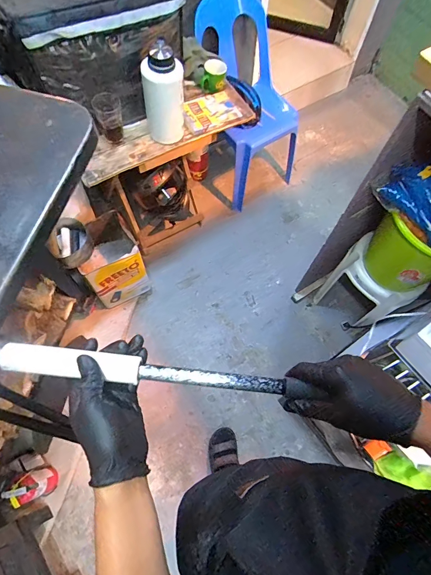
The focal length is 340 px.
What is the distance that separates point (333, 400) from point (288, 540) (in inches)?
5.75

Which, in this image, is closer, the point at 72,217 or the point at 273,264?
the point at 72,217

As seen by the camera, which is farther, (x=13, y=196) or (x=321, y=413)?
(x=13, y=196)

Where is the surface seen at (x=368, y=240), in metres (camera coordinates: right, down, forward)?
(0.566, -0.173, 1.234)

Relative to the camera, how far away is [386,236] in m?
1.122

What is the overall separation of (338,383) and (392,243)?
904 millimetres

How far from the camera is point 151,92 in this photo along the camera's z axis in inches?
41.76

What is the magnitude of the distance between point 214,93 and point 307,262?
88.6 cm

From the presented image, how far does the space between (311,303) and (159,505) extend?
113.5 centimetres

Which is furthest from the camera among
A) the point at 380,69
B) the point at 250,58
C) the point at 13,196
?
the point at 380,69

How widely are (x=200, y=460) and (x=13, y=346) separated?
1204mm

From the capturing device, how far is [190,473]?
1.368 metres

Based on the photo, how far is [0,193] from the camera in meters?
0.508

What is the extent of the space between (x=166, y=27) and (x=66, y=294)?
93.7 cm

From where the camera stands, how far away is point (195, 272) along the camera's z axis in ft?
5.989

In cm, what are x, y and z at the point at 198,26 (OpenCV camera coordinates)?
(-6.8, -107.3, 145.2)

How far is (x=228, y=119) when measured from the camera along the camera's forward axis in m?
1.248

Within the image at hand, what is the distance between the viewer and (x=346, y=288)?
1588mm

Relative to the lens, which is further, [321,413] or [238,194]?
[238,194]

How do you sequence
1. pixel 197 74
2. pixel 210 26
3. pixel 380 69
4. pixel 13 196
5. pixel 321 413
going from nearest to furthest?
pixel 321 413 < pixel 13 196 < pixel 197 74 < pixel 210 26 < pixel 380 69

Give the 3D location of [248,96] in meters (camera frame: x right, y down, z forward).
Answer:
(0.149, -0.846, 1.537)

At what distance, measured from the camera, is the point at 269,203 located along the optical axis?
198.2cm

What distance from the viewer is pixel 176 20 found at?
1058 mm
